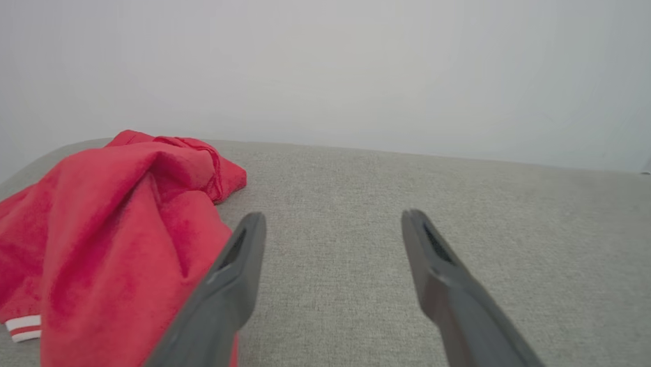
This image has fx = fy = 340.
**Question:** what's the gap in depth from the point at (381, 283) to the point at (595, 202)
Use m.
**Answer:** 0.112

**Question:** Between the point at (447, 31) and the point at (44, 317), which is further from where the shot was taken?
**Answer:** point at (447, 31)

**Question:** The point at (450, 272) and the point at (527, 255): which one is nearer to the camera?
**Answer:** point at (450, 272)

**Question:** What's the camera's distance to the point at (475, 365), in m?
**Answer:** 0.061

